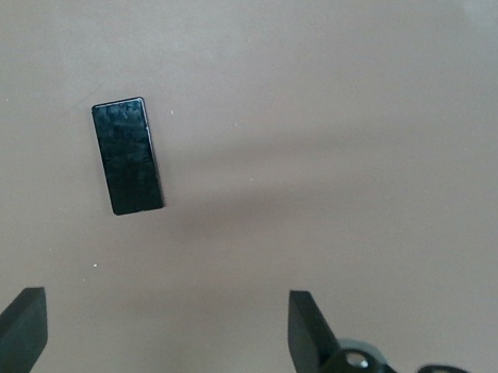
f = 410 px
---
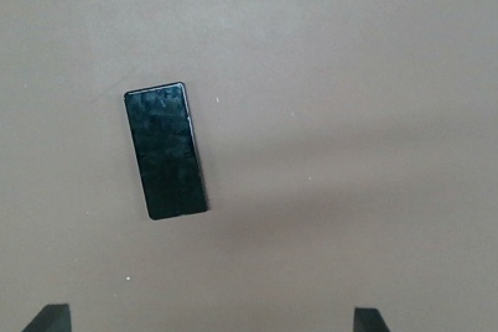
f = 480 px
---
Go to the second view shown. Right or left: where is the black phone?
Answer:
left
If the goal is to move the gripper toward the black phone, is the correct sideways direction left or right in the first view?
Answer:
left
